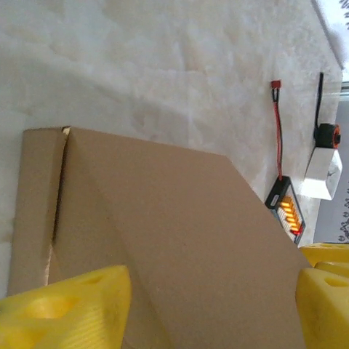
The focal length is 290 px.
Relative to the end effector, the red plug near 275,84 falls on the right.
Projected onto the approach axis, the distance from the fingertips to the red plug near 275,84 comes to 35.4 cm.
